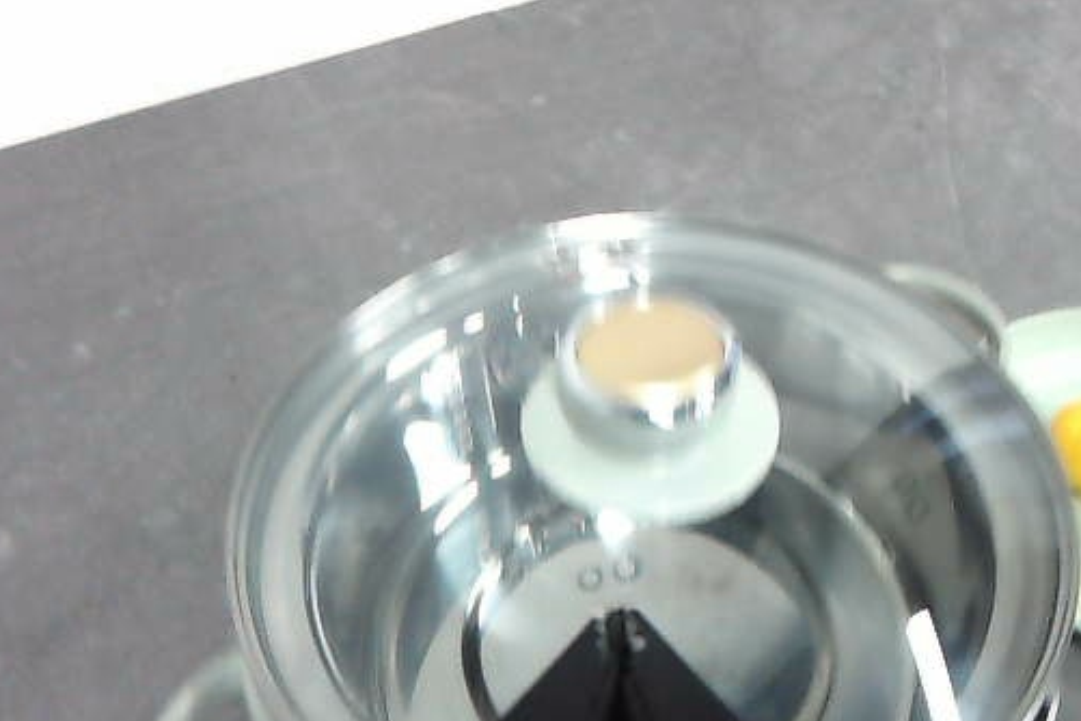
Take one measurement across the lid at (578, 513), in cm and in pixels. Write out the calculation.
Real size ≈ 24.2 cm
Endpoints: (236, 502), (1071, 529)
Apparent size = √((1071 − 236)² + (529 − 502)²) = 835 px
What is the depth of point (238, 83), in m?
0.71
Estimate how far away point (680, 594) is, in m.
0.39
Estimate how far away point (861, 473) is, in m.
0.36
